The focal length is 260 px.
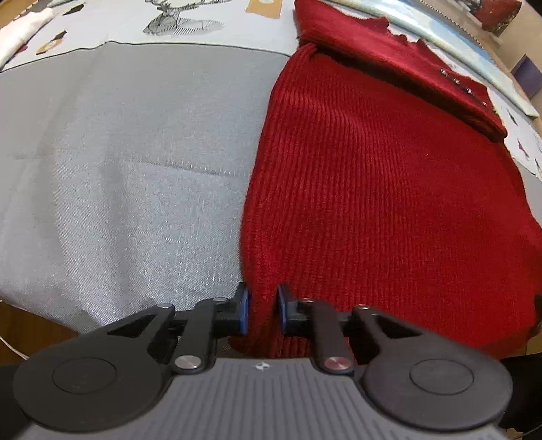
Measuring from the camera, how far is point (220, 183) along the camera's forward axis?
0.20 metres

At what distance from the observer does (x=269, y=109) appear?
0.719 ft

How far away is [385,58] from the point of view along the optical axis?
0.928 ft

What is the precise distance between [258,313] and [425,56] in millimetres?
552

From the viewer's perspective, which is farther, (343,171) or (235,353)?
(343,171)

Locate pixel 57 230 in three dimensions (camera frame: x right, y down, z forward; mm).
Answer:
(-179, 8, 158)

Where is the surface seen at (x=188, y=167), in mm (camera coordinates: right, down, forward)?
(-69, -44, 201)

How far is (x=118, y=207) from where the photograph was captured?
0.580 ft

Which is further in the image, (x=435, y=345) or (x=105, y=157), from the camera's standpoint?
(x=105, y=157)

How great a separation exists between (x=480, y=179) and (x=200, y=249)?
348 mm

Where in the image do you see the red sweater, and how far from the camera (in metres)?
[374,203], 0.198 metres

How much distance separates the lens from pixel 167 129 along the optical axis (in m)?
0.21

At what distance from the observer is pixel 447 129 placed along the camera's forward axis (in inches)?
10.95

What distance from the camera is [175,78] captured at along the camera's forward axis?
0.782 feet

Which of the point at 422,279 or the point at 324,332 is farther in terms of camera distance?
the point at 422,279

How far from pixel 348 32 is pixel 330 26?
3.3 cm

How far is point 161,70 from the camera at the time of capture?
240mm

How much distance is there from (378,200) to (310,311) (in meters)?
0.14
